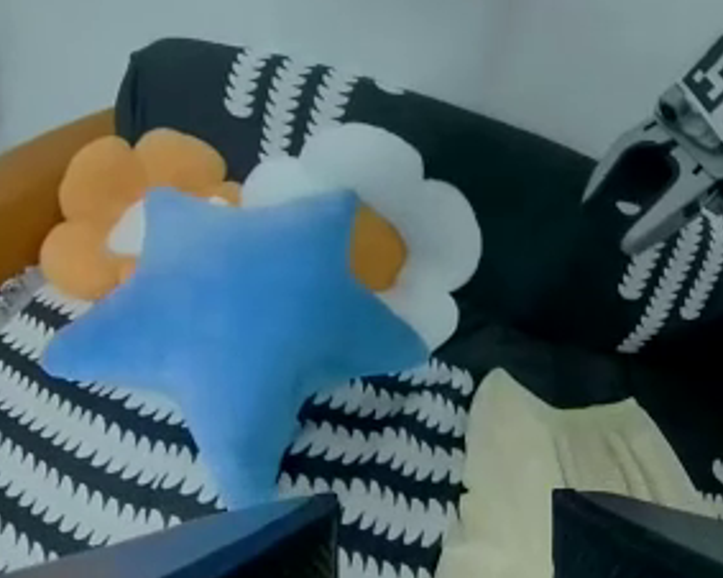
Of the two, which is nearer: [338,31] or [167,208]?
[167,208]

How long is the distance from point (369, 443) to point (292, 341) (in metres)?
0.136

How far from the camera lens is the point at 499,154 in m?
0.512

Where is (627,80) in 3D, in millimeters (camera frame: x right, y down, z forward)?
(375, -316, 442)

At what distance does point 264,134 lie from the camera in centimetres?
54.3

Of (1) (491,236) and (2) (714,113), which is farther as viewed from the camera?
(1) (491,236)

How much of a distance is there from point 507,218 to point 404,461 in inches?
14.44

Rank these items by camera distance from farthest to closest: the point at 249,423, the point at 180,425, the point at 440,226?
the point at 440,226, the point at 180,425, the point at 249,423

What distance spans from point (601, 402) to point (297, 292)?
469 mm

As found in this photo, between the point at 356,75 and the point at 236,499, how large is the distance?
0.550 m

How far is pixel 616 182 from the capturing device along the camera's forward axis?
308mm

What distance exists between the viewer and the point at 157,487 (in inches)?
12.73

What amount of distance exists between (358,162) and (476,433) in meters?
0.365

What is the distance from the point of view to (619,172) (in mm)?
302

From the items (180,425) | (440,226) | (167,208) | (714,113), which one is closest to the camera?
(714,113)

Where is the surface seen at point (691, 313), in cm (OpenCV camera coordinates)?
(56.3, 4.0, 51.5)

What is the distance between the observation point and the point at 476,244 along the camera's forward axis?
522 mm

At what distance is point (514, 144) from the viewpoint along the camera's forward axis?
1.681ft

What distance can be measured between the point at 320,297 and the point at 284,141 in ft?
0.936

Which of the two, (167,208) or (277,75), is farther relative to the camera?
(277,75)

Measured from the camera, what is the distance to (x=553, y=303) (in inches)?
22.38

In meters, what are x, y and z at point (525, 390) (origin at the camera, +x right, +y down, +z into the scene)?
(0.218, 0.139, 0.479)

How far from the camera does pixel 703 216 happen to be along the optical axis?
491mm
